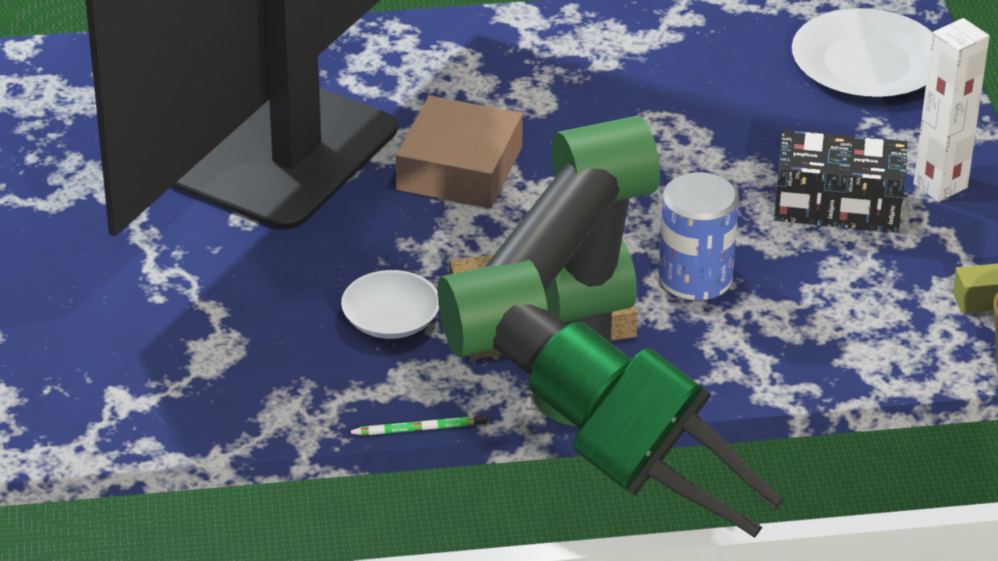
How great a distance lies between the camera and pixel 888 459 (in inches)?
147.45

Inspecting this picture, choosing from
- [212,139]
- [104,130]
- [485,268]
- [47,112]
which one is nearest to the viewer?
[485,268]

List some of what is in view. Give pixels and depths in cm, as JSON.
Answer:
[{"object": "monitor", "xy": [226, 105], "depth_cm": 286.9}, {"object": "pen", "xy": [420, 425], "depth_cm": 268.2}]

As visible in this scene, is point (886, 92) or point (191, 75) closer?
point (191, 75)

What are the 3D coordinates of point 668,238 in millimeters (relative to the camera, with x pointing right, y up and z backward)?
(166, 41, -2802)

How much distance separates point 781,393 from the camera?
8.965 feet

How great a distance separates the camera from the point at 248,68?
2.882 m

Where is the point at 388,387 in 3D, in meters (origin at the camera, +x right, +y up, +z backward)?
(-0.105, -0.102, -2.733)

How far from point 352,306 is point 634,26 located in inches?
23.01

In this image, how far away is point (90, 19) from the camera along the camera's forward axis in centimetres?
260.8

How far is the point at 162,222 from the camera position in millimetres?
2925

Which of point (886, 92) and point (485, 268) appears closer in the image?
point (485, 268)

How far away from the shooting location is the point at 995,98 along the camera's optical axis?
4.367m

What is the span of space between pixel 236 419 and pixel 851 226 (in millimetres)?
675

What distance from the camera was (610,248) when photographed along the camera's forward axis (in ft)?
8.401

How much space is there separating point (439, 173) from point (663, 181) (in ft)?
0.781

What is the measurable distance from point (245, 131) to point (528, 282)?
733 mm

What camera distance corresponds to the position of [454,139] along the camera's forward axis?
2962 millimetres
